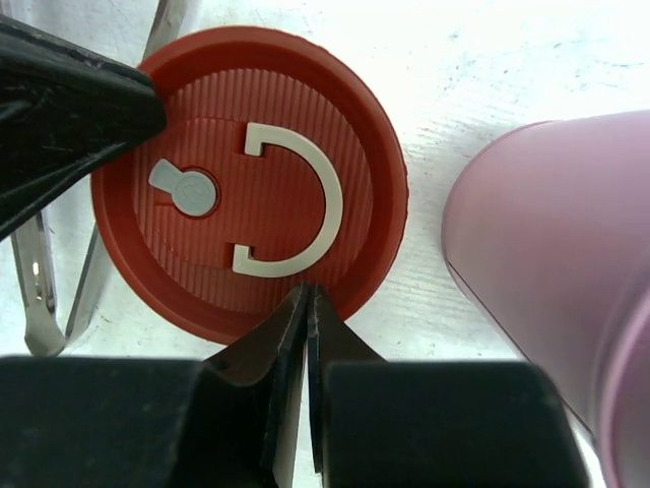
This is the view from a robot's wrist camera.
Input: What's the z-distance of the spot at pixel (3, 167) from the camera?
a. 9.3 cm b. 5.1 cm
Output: a
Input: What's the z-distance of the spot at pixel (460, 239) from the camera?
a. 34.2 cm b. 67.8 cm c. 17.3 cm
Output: c
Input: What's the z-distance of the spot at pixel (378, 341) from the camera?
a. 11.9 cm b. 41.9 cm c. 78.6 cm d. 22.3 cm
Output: d
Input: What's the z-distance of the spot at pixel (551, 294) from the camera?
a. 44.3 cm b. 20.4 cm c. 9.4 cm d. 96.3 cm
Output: c
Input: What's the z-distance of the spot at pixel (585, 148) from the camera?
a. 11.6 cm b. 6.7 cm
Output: a
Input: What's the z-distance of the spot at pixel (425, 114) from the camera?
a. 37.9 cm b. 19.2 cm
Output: b
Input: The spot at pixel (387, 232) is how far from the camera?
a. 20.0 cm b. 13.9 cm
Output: b
